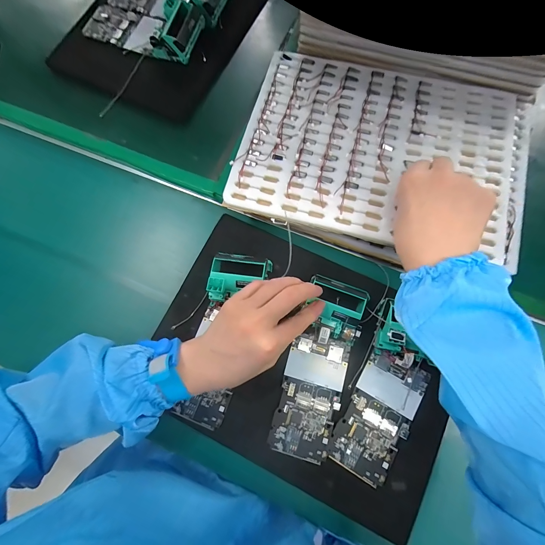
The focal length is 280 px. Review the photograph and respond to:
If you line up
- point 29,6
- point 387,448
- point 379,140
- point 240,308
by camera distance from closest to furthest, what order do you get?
point 240,308 → point 387,448 → point 379,140 → point 29,6

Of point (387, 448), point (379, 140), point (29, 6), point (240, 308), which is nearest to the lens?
point (240, 308)

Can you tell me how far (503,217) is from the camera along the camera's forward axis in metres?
0.31

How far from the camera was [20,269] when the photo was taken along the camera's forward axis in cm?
88.2

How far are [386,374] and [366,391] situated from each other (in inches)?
1.16

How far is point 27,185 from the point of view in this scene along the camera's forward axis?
695mm

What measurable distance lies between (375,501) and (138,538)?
0.734 ft

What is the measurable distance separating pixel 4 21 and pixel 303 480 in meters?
0.75

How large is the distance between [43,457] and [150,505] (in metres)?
0.10

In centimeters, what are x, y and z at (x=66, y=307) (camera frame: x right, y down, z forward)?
(-79.3, 13.5, 108.1)

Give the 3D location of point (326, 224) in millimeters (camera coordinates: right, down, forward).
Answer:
(60, -55, 317)

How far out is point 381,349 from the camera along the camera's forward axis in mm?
321

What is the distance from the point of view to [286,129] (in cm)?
34.2

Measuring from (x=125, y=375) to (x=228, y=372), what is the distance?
9.5 centimetres

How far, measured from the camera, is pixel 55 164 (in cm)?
71.3

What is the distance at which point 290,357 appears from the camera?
32.7 cm

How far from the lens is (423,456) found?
302 mm

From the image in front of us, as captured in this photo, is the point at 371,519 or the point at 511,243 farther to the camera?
the point at 511,243

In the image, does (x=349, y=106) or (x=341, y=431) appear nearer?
(x=341, y=431)

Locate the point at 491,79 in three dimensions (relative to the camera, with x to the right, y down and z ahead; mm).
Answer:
(281, -247, 359)

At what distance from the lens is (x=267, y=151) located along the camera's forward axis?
0.34 metres

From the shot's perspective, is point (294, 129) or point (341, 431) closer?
point (341, 431)

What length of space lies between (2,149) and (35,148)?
94 millimetres
